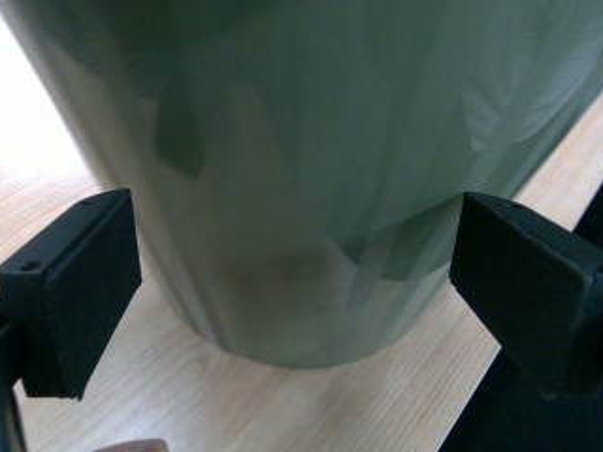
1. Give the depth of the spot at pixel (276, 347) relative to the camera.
The spot at pixel (276, 347) sits 6.7 in from the camera.
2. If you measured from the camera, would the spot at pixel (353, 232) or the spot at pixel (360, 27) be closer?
Comparing the spot at pixel (353, 232) and the spot at pixel (360, 27), the smaller distance from the camera belongs to the spot at pixel (360, 27).
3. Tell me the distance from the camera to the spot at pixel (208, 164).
Seen from the camera, the spot at pixel (208, 164) lies at a depth of 3.7 in.
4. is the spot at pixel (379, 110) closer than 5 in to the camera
yes
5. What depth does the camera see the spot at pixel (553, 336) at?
From the viewpoint of this photo, the spot at pixel (553, 336) is 3.1 in away.
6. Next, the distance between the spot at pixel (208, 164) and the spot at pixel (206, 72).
The spot at pixel (206, 72) lies at a distance from the spot at pixel (208, 164) of about 0.9 in.
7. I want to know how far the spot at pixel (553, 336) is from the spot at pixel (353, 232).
Measured in 3D, the distance from the spot at pixel (553, 336) to the spot at pixel (353, 232) is 2.1 in.
